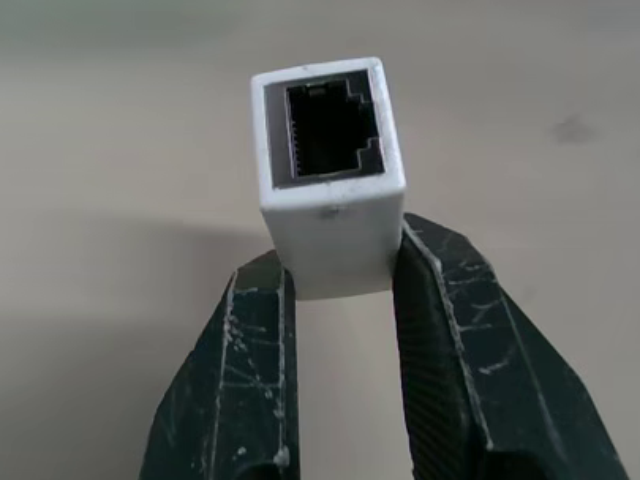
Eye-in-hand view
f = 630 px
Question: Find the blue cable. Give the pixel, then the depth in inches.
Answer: I can't answer that: there isn't a blue cable in the photo.

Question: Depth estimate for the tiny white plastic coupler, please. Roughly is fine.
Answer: Roughly 3 in from the viewpoint.

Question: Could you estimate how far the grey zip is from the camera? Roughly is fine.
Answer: I can't spot any grey zip.

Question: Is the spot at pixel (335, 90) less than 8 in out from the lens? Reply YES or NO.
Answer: YES

